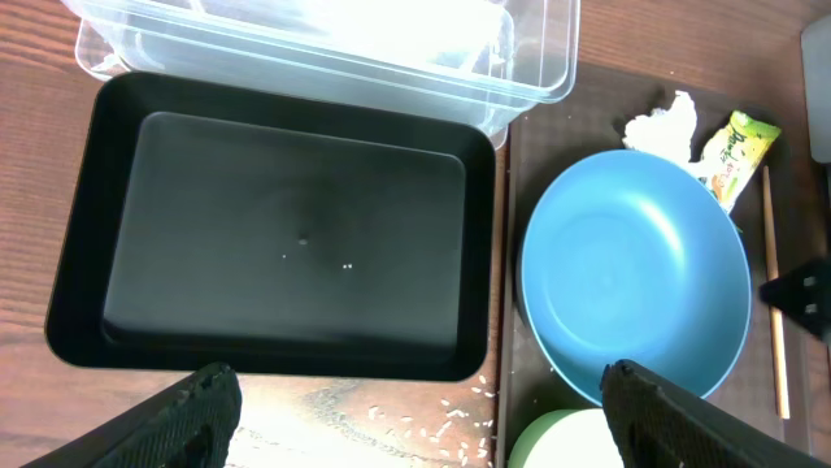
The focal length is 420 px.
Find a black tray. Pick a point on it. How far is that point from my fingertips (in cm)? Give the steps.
Where the fingertips would meet: at (414, 384), depth ≈ 9.5 cm
Black tray: at (78, 261), depth ≈ 25.6 cm
Ahead = object depth - fingertip depth = 25.6 - 9.5 = 16.1 cm
Right of the fingertips ≈ -20.8 cm
Down from the fingertips ≈ -1.7 cm
Total distance = √(ahead² + right² + down²) = √(16.1² + (-20.8)² + (-1.7)²) = 26.4 cm
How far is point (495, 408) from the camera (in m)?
0.327
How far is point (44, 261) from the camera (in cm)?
27.8
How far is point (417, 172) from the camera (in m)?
0.342
